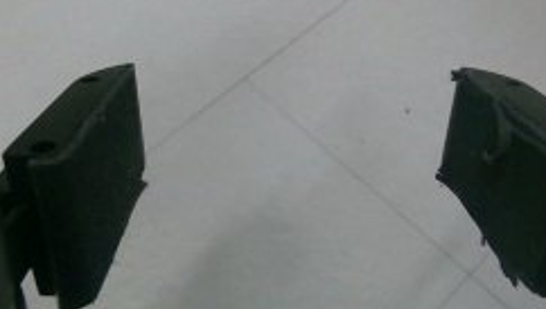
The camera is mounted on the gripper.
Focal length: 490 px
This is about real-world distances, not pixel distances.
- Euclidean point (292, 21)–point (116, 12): 68 millimetres
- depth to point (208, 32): 180 millimetres
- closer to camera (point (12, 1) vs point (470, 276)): Point (470, 276)
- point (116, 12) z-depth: 186 millimetres
